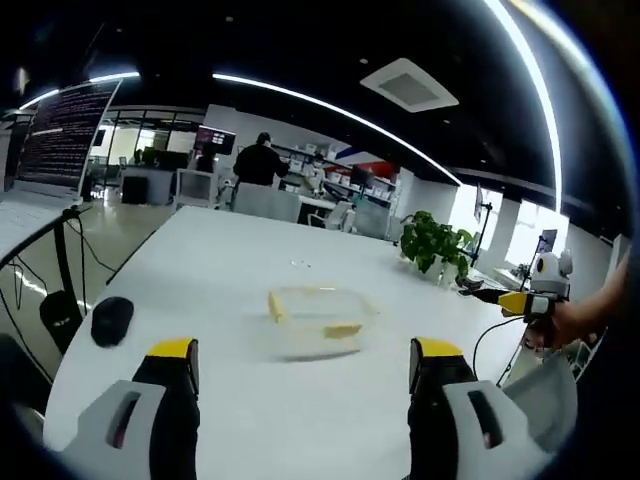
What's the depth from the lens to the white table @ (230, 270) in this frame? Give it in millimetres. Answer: About 487 mm
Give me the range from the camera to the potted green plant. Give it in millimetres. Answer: About 782 mm
